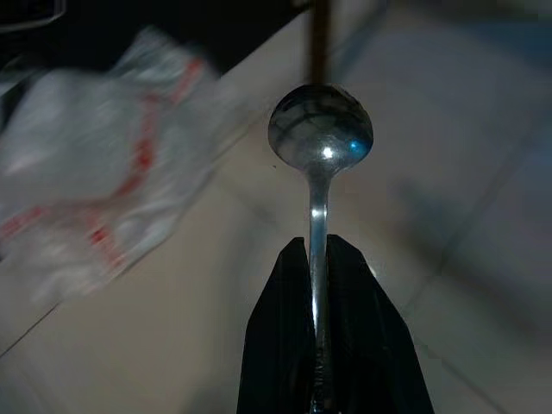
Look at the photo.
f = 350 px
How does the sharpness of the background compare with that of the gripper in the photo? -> The background is noticeably blurrier than the gripper.
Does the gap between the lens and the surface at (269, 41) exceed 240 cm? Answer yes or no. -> No
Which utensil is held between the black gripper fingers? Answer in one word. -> Spoon
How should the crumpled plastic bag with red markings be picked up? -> Pinch a fold of the thin plastic gently so that it doesn't tear or slip.
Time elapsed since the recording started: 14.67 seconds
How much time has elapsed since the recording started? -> 14.67 seconds
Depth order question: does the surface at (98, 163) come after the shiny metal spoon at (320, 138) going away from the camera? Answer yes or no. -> Yes
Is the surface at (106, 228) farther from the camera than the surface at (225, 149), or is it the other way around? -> The surface at (225, 149)
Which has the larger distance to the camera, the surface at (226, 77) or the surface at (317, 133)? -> The surface at (226, 77)
